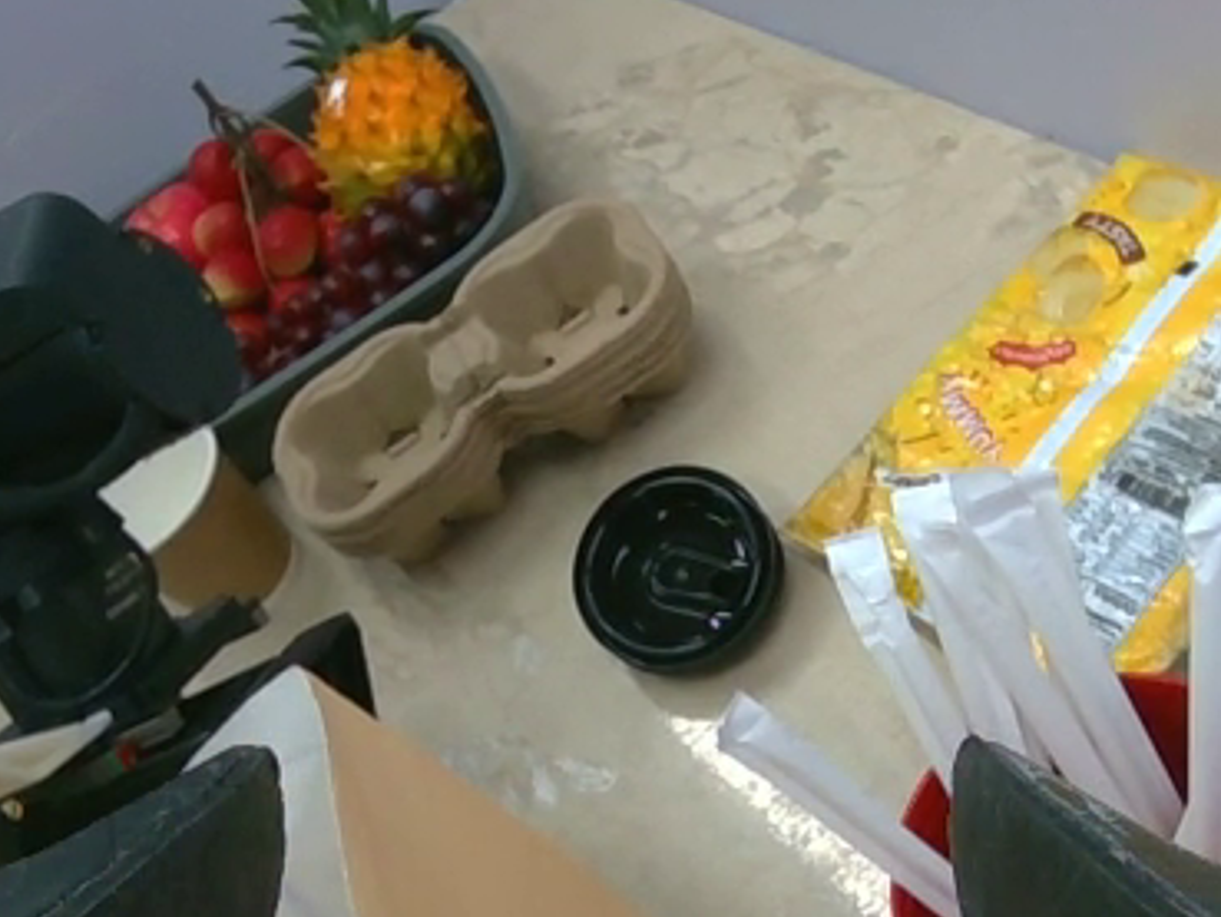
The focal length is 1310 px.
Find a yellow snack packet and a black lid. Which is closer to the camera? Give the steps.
Yellow snack packet: pixel (1206, 329), depth ≈ 50.4 cm
Black lid: pixel (676, 557), depth ≈ 57.0 cm
Compare the depths: 50.4 < 57.0
Closer: yellow snack packet
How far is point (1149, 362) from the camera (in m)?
0.509
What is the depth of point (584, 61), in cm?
82.7
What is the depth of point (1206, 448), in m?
0.480
